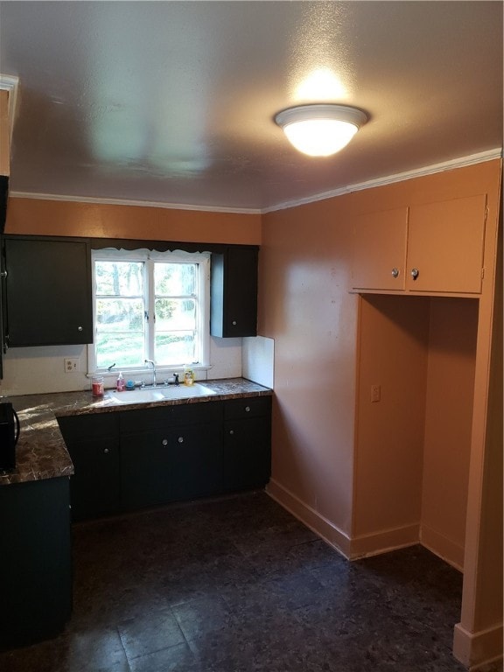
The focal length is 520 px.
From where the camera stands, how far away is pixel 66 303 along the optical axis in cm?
383

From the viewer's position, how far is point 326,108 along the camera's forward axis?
69.8 inches

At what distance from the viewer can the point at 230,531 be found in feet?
12.4

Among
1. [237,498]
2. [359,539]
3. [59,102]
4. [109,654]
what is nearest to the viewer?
[59,102]

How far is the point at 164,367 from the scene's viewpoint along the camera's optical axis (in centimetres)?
451

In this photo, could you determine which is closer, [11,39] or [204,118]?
[11,39]

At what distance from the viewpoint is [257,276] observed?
14.6 ft

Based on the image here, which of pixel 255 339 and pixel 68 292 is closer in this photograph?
pixel 68 292

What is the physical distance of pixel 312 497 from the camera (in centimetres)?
384

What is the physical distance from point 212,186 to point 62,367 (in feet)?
6.17

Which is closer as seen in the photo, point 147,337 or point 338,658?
point 338,658

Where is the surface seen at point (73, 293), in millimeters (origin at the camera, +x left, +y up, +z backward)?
(1327, 315, -3838)

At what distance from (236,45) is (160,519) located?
3.44m

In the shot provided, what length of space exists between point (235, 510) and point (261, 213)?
245 centimetres

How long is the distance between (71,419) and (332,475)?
6.13 ft

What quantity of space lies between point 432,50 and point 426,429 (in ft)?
8.99

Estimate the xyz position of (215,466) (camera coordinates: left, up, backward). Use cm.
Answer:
(29, -106, -419)

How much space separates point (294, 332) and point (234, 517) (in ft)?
4.93

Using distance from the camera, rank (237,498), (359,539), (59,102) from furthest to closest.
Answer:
(237,498) → (359,539) → (59,102)

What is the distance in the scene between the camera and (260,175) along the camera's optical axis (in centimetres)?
293

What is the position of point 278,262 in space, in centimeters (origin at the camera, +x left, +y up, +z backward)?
(-21, 59, -416)

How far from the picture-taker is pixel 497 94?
1664 mm

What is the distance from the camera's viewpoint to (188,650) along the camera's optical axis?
8.46 ft
